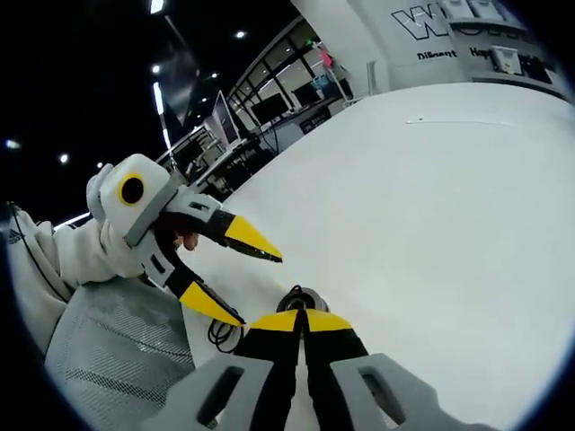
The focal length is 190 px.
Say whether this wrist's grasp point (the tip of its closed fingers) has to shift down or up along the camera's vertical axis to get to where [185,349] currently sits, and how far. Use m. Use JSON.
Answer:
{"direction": "down", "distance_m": 0.181}

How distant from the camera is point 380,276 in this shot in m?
0.140

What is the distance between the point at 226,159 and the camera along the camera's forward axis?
684 mm

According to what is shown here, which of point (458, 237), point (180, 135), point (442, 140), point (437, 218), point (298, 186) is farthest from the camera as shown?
point (180, 135)

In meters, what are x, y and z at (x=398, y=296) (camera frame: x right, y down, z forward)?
(0.075, 0.056, 0.118)

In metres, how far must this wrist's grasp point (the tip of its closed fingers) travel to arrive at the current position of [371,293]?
0.055

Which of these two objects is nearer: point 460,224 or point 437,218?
point 460,224

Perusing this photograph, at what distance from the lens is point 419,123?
0.309 meters

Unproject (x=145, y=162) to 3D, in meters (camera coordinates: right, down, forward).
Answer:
(-0.129, -0.050, 0.119)

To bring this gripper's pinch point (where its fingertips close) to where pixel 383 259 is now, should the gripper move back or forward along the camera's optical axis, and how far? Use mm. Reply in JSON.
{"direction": "forward", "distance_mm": 24}

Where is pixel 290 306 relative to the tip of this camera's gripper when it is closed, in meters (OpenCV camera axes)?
(-0.009, 0.007, 0.015)

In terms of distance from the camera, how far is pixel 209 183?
3556 millimetres

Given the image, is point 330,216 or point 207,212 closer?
point 207,212

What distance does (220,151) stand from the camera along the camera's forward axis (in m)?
4.107

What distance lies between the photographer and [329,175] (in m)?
0.326

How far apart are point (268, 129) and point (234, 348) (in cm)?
248.0

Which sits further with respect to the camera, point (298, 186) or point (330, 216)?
point (298, 186)

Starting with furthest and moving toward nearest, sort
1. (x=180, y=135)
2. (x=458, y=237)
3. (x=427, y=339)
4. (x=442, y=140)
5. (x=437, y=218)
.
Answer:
(x=180, y=135) → (x=442, y=140) → (x=437, y=218) → (x=458, y=237) → (x=427, y=339)

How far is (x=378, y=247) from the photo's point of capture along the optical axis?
0.162 metres

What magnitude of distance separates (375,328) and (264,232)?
0.218 metres

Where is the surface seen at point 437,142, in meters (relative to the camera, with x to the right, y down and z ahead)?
(0.229, -0.127, 0.226)

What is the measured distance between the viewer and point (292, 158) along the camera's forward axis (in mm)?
535

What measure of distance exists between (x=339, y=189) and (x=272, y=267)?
0.147 meters

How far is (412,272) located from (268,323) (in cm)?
11.3

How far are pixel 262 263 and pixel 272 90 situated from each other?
15.340 feet

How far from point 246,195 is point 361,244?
389mm

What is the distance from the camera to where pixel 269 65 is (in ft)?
10.255
